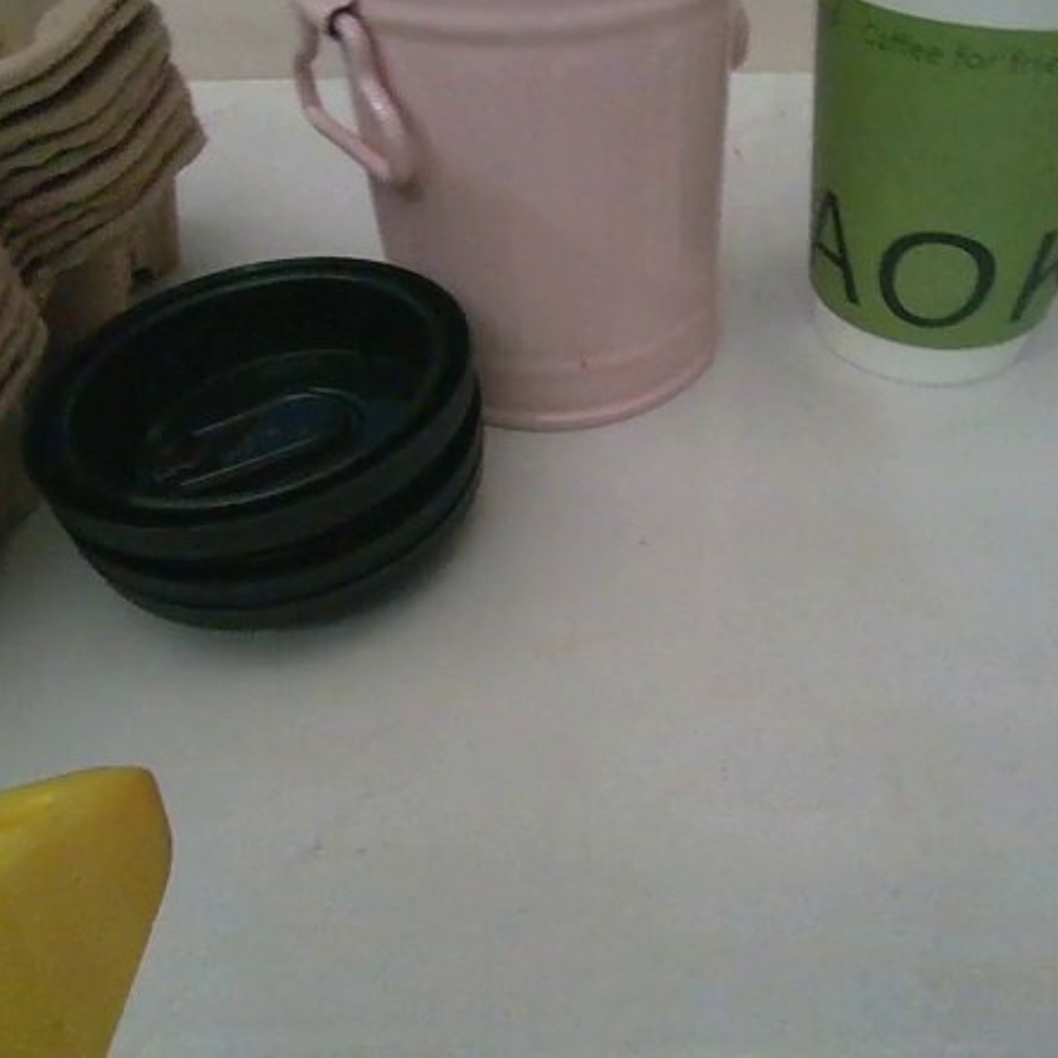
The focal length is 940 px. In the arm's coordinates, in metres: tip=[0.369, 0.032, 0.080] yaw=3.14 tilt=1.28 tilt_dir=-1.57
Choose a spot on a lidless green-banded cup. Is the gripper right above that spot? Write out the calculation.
Lidless green-banded cup: at (994, 48)
Going straight down, the gripper lands at: (631, 1035)
Gap right in the picture ≈ 0.073 m
Gap up in the picture ≈ 0.147 m
Picture right, in the arm's axes = (cos(yaw), sin(yaw)) = (cos(3.14), sin(3.14)) = (-1.000, 0.002)
Picture up, in the arm's axes = (-sin(yaw), cos(yaw)) = (-0.002, -1.000)
Move = gap right × picture right + gap up × picture up = 0.073 × (-1.000, 0.002) + 0.147 × (-0.002, -1.000) = (-0.073, -0.147) m
Target = tip + move = (0.369, 0.032) + (-0.073, -0.147) = (0.296, -0.115) m
Length of the move = √((-0.073)² + (-0.147)²) = 0.164 m
Lined up (within 0.02 m)? 0.164 ≥ 0.02, so no
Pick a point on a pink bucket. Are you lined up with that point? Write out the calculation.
Pink bucket: at (540, 70)
Going straight down, the gripper lands at: (631, 1035)
Gap right in the picture ≈ -0.016 m
Gap up in the picture ≈ 0.139 m
Picture right, in the arm's axes = (cos(yaw), sin(yaw)) = (cos(3.14), sin(3.14)) = (-1.000, 0.002)
Picture up, in the arm's axes = (-sin(yaw), cos(yaw)) = (-0.002, -1.000)
Move = gap right × picture right + gap up × picture up = -0.016 × (-1.000, 0.002) + 0.139 × (-0.002, -1.000) = (0.016, -0.139) m
Target = tip + move = (0.369, 0.032) + (0.016, -0.139) = (0.385, -0.107) m
Length of the move = √(0.016² + (-0.139)²) = 0.140 m
Lined up (within 0.02 m)? 0.140 ≥ 0.02, so no
